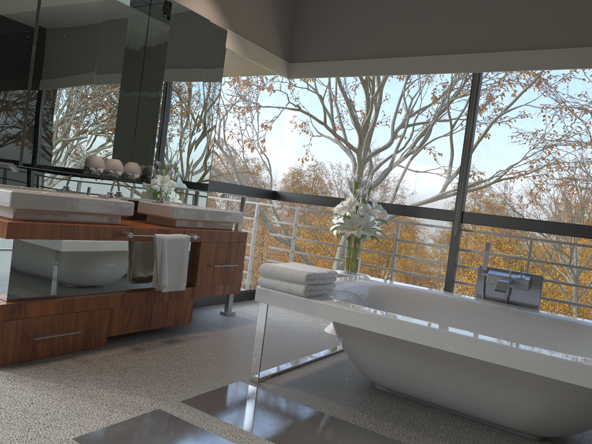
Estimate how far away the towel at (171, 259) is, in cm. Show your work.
Opposite edges: (172, 234), (170, 291)
True size ~ 36.2 cm
Size in the image = sqrt((172 - 170)**2 + (291 - 234)**2) = 57 px
Focal length ~ 510 px
Depth = focal length * true size / size in the image = 510 * 36.2 / 57 = 323.9 cm
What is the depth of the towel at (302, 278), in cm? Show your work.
Opposite edges: (259, 271), (335, 287)
True size ~ 42.1 cm
Size in the image = sqrt((335 - 259)**2 + (287 - 271)**2) = 78 px
Depth = focal length * true size / size in the image = 510 * 42.1 / 78 = 275.3 cm
